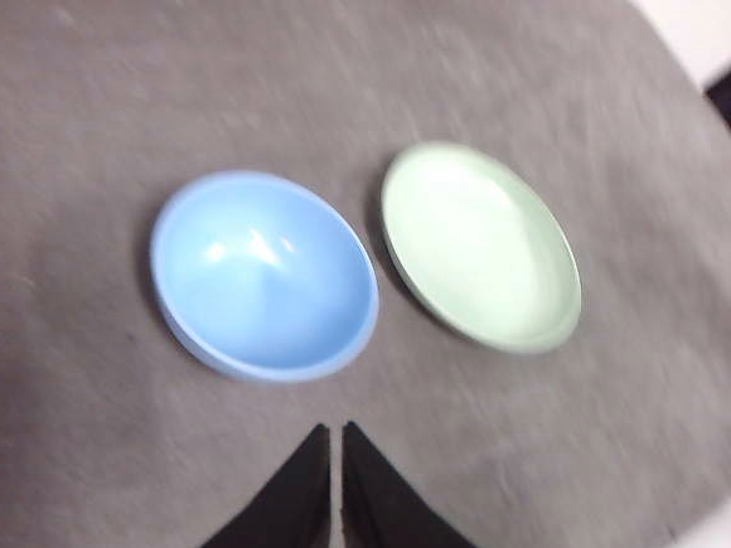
At which pixel can you see a bowl, and how far away, in inches?
x=264, y=276, 15.1 inches
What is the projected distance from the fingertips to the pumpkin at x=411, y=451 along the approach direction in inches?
This photo doesn't show any pumpkin.
